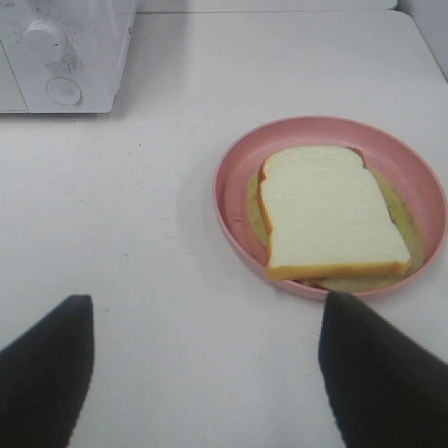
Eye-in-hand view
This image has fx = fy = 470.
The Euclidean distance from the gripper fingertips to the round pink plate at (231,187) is 33.5 cm.
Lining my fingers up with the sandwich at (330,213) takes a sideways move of 10.5 cm right.
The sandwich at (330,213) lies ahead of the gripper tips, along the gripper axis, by 24.9 cm.
